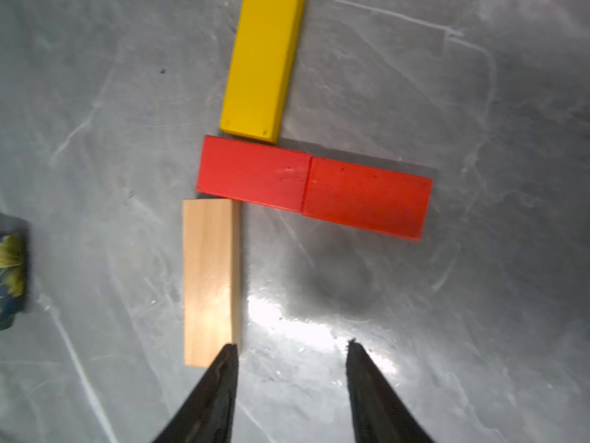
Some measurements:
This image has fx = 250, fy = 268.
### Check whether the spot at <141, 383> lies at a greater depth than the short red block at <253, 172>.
Yes

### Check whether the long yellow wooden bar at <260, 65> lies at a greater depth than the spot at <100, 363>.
No

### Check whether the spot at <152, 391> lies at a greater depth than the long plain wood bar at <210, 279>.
Yes

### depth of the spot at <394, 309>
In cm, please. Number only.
14.1

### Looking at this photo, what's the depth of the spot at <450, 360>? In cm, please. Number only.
14.0

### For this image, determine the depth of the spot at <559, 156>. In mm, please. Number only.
130

